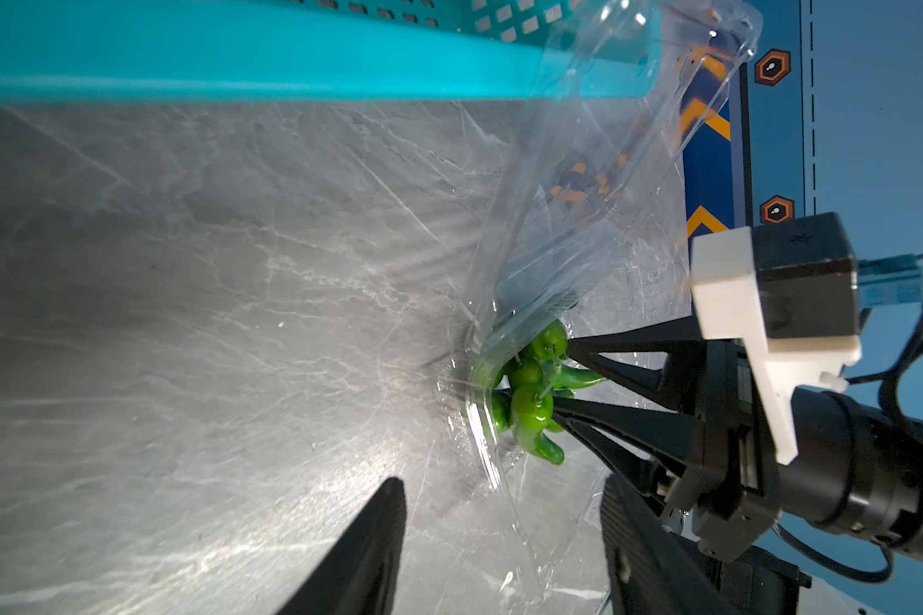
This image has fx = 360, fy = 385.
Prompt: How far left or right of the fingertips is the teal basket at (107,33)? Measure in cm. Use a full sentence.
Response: Lining my fingers up with the teal basket at (107,33) takes a sideways move of 6 cm left.

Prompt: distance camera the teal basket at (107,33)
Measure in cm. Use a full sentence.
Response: The scene depth at the teal basket at (107,33) is 6 cm.

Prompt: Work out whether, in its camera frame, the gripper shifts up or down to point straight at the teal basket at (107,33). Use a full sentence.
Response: In the wrist camera frame, the gripper points at the teal basket at (107,33) by going up.

